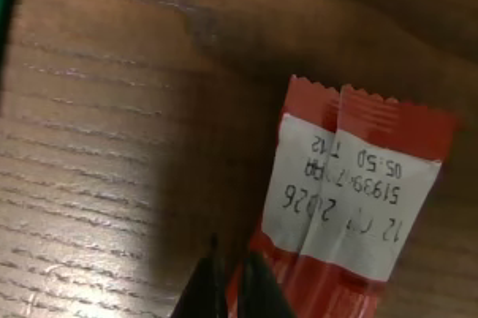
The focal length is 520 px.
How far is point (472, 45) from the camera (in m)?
0.106
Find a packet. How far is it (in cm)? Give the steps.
Location: (363, 160)
Edge pixels: (264, 210), (400, 247)
Size in the image = sqrt((400 - 264)^2 + (247 - 210)^2) = 141 px
True size ≈ 2.7 cm
Distance from the camera = focal length * true size / size in the image = 520 * 2.7 / 141 = 10.0 cm
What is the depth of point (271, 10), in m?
0.108
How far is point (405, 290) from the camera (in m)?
0.109
